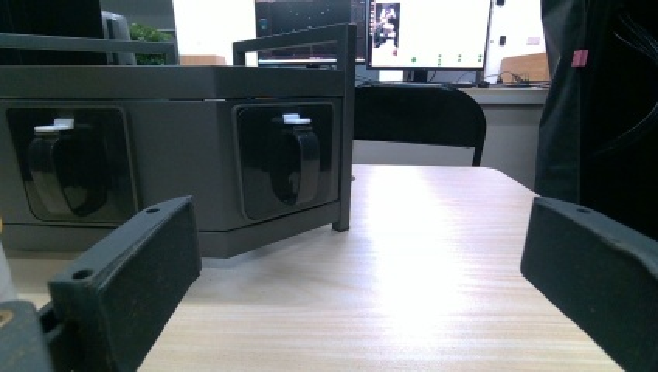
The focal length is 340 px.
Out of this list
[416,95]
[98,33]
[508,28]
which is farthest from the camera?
[508,28]

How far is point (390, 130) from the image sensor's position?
3.395ft

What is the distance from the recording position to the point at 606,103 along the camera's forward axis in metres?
1.158

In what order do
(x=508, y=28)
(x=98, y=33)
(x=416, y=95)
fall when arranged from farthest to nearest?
(x=508, y=28), (x=98, y=33), (x=416, y=95)

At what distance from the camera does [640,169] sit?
111.2cm

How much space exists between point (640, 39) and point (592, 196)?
53.4cm

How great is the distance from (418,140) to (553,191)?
651 millimetres

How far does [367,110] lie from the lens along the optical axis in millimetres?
1027

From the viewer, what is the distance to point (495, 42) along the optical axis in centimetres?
350.5

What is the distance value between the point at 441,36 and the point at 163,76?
1.782 m

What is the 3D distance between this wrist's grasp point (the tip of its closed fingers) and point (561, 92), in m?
1.410

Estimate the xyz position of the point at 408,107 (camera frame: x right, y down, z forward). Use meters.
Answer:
(0.233, -0.227, 0.976)

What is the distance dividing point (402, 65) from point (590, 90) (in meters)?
0.863

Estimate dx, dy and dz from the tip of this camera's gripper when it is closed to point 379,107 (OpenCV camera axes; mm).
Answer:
(144, -240, 894)

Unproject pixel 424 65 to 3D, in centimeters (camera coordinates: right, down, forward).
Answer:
(50.4, -63.0, 176.5)

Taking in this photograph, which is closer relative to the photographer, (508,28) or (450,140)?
(450,140)

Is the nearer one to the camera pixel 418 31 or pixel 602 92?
pixel 602 92

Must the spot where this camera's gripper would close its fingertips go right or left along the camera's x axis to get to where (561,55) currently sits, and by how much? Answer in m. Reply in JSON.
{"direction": "right", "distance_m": 0.810}

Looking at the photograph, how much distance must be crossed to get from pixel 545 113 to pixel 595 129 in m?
0.165

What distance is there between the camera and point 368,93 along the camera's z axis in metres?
0.995

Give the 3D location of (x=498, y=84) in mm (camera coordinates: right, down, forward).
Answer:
(879, -524, 1730)

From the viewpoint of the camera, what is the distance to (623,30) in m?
1.107

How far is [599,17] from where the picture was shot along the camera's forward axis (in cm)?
110.5

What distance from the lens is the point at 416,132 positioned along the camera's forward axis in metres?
1.006

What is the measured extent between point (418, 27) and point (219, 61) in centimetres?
270.9

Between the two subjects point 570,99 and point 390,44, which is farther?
point 390,44
